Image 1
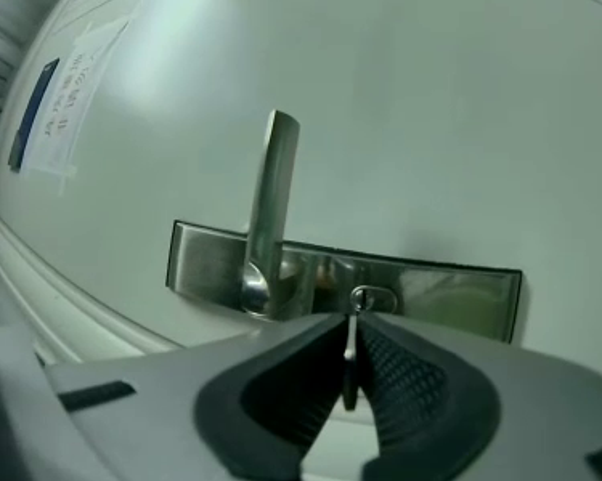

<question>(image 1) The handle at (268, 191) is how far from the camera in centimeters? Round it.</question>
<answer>About 15 cm.</answer>
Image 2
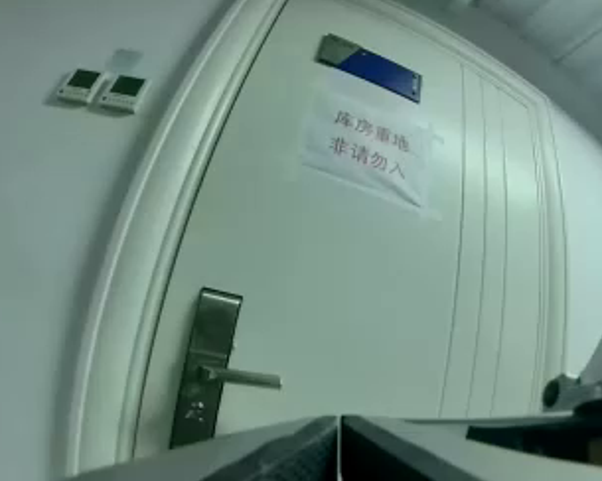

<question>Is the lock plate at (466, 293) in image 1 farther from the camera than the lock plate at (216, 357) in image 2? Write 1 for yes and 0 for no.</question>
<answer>0</answer>
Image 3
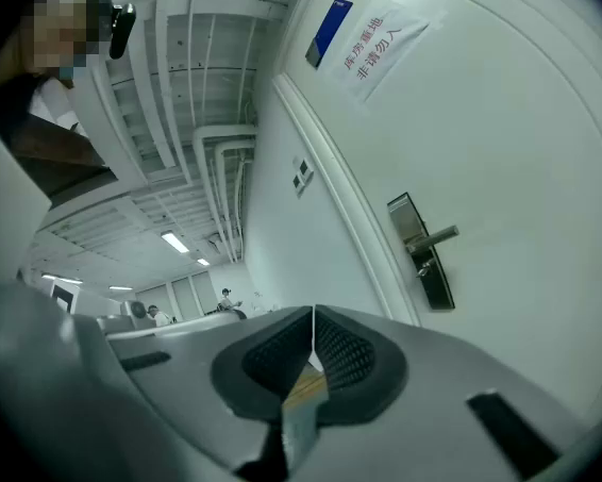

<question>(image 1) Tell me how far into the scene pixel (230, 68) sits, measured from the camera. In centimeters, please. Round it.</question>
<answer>About 23 cm.</answer>
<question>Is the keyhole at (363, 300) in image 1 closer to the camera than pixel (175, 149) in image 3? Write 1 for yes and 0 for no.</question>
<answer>1</answer>
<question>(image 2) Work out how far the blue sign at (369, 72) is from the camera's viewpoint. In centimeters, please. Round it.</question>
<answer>About 71 cm.</answer>
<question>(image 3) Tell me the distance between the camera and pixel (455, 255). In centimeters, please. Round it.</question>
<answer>About 28 cm.</answer>
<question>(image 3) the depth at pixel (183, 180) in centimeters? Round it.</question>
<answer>About 145 cm.</answer>
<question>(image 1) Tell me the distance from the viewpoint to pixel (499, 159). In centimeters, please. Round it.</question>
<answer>About 16 cm.</answer>
